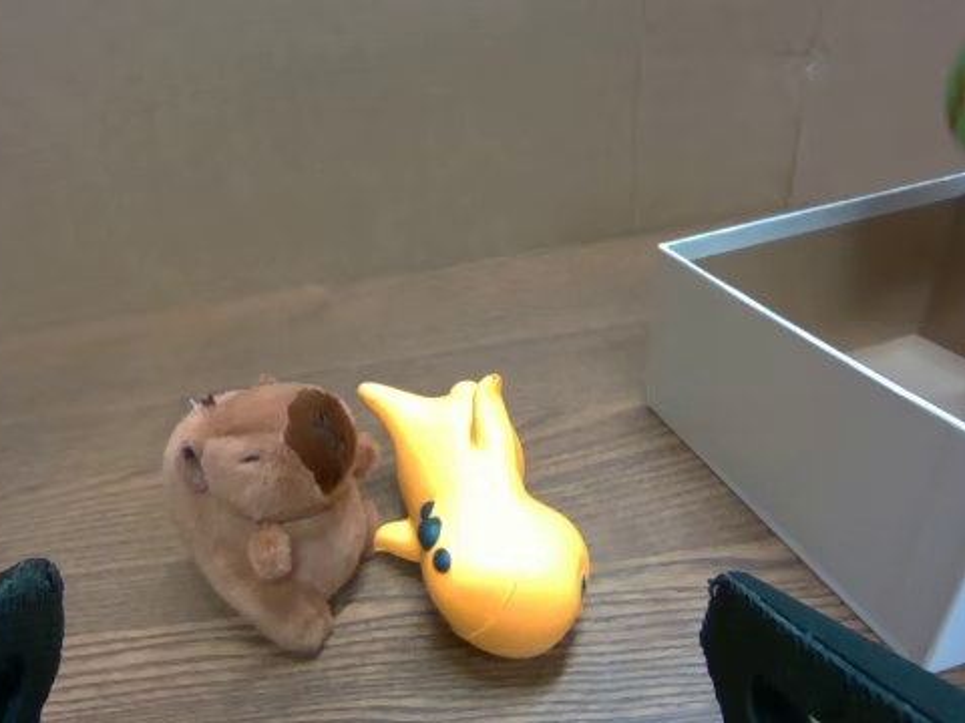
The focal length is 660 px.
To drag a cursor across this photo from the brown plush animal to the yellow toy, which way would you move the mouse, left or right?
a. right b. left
a. right
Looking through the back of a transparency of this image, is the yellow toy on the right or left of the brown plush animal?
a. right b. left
b. left
